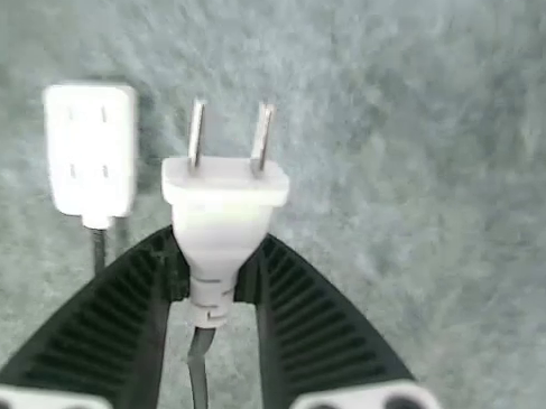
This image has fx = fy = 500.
Input: Can you estimate how long the white outlet socket located at (91, 165) is?
A) 58 mm
B) 37 mm
Output: A
Input: Before the grasp: does the white outlet socket located at (91, 165) fit within a 20 mm grip aperture?
A) Yes
B) No
Output: B
Input: Give me the range from the camera to the white two-prong plug located at (222, 194).
A) 152 mm
B) 221 mm
C) 73 mm
D) 105 mm
Output: D
